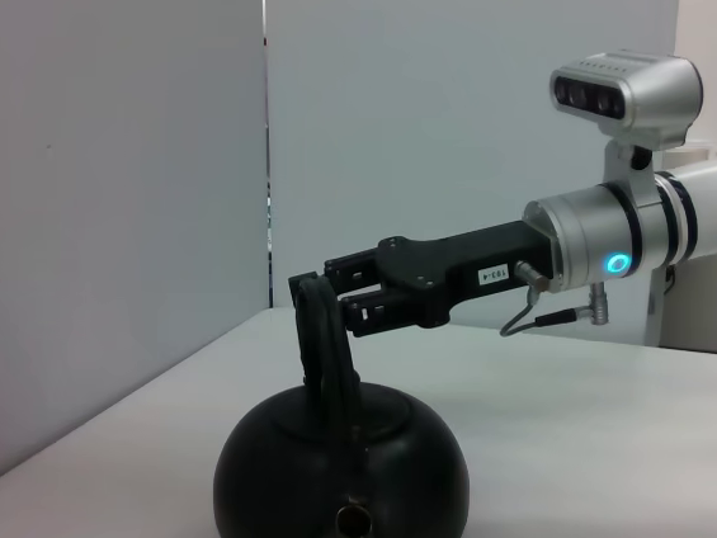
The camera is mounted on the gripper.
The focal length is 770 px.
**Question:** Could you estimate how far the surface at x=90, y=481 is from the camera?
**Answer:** 509 mm

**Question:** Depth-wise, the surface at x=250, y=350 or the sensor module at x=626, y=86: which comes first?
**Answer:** the sensor module at x=626, y=86

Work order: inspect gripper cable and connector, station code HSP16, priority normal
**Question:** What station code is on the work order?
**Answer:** HSP16

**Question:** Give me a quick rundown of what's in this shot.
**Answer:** A robot arm with a black two-finger gripper reaches in from the right and is at the handle of a round black kettle on a white table. A silver camera unit is mounted on top of the arm, and a blue ring light glows on its side. Plain pale grey panels stand behind the table.

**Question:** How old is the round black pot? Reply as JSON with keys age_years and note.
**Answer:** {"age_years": null, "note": "can't tell age from the photo"}

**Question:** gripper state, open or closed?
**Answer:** Partly open, around the handle

